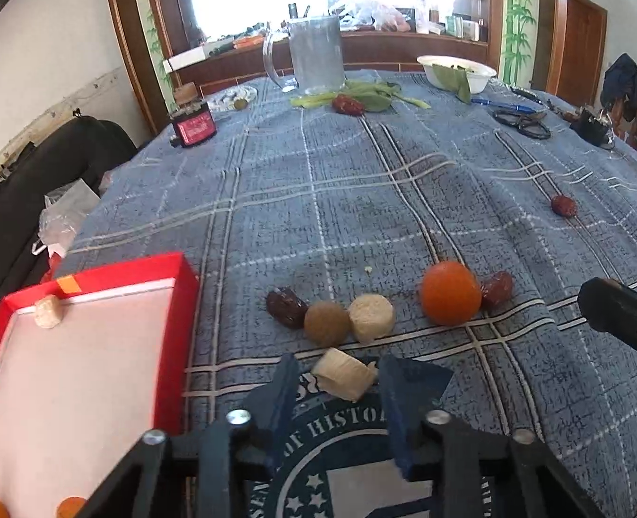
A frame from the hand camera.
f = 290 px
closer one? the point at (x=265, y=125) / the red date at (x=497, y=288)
red date at (x=497, y=288)
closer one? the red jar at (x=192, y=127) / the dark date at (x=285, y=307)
dark date
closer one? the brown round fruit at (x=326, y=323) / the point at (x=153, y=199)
brown round fruit at (x=326, y=323)
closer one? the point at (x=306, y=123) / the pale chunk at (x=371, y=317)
pale chunk at (x=371, y=317)
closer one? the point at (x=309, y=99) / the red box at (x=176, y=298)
red box at (x=176, y=298)
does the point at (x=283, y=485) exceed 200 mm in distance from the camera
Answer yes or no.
no
